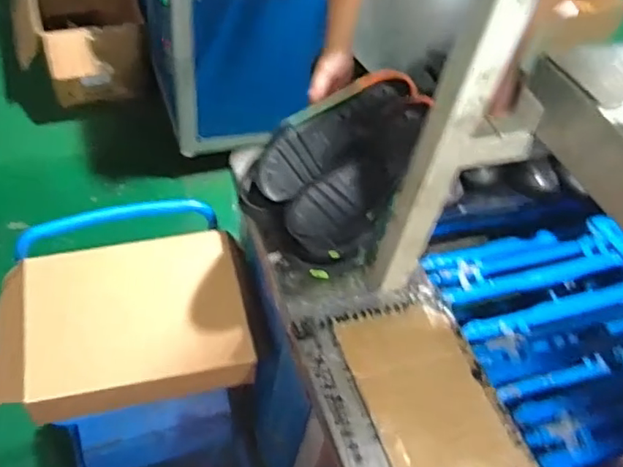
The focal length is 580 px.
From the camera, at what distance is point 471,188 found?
1.036 metres

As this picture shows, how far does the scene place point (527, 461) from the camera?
0.729m

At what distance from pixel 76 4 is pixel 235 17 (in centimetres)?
95.1

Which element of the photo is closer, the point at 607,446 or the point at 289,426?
the point at 607,446

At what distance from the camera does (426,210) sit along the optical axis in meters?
0.750

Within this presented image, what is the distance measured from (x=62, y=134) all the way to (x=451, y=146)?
1823 millimetres

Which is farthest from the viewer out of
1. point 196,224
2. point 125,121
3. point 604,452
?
point 125,121

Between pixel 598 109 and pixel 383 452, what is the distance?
45.8 cm

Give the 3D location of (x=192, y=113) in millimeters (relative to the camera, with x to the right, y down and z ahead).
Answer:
(-367, -370, 1763)

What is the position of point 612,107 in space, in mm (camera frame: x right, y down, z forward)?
(302, -127, 604)

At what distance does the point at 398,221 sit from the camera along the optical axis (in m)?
0.780

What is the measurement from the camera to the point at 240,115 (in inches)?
73.49

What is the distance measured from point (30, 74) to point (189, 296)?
159.8 cm

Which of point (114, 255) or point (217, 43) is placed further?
point (217, 43)

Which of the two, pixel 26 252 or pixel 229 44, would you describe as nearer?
pixel 26 252

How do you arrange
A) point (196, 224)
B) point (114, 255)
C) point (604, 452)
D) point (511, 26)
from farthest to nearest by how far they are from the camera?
point (196, 224) → point (114, 255) → point (604, 452) → point (511, 26)

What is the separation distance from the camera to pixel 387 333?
82.3 centimetres

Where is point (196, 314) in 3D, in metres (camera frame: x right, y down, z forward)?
(-0.190, 0.134, 0.941)

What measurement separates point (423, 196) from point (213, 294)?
1.345ft

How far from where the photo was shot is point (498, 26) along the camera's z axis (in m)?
0.546

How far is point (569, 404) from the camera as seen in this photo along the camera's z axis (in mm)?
835

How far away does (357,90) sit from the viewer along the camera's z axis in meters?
0.894

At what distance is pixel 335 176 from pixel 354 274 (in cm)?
16.1
